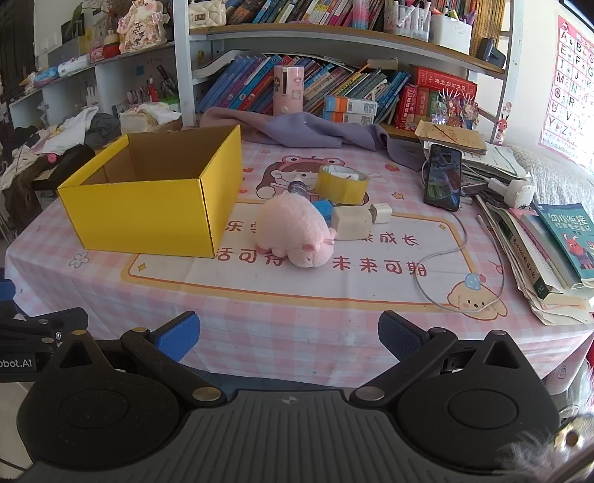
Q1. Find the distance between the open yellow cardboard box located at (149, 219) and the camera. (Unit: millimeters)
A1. 320 millimeters

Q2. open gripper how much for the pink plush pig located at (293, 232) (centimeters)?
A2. 10 centimeters

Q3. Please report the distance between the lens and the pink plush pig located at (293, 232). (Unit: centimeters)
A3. 32 centimeters

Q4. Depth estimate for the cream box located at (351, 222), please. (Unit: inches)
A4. 15 inches

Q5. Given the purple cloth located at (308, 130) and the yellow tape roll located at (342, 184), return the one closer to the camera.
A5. the yellow tape roll

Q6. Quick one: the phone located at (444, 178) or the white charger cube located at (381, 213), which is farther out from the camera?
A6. the phone

